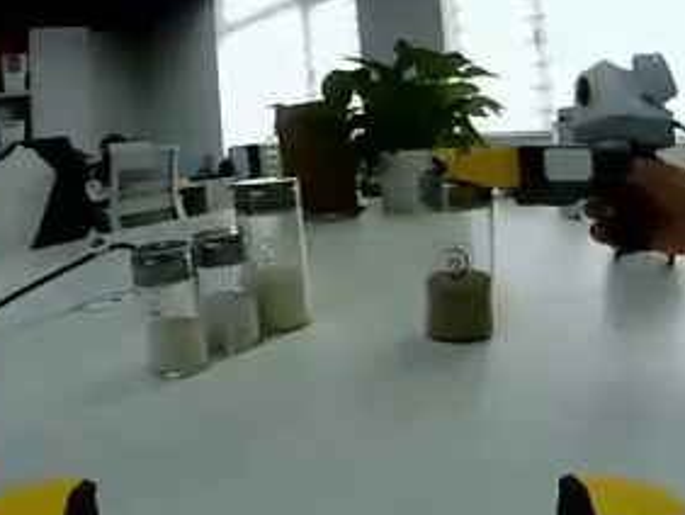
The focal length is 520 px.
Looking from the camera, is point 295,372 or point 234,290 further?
point 234,290

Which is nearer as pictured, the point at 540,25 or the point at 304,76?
the point at 540,25

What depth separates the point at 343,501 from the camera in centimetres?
20.4

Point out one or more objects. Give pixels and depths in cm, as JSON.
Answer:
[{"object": "table", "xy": [316, 411], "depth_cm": 28.6}, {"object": "potted plant", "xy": [406, 120], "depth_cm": 102.9}]

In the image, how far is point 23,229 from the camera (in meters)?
0.99

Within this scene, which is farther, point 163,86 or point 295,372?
point 163,86

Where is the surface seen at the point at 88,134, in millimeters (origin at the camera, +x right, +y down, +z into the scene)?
(-2703, -1313, 4846)

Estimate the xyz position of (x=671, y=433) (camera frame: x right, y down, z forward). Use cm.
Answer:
(17.3, 9.2, 21.4)

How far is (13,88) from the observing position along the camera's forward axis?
4126 millimetres

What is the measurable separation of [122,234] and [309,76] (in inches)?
112.22

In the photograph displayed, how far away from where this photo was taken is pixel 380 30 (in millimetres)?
3011

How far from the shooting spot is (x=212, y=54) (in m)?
4.35

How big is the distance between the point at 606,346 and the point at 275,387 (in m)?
0.24

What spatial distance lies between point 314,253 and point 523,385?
0.47 metres

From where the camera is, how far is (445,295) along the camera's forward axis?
1.183 feet

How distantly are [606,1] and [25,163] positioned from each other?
2.52 meters

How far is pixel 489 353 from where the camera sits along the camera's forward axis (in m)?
0.35

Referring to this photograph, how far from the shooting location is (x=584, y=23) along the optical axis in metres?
2.15
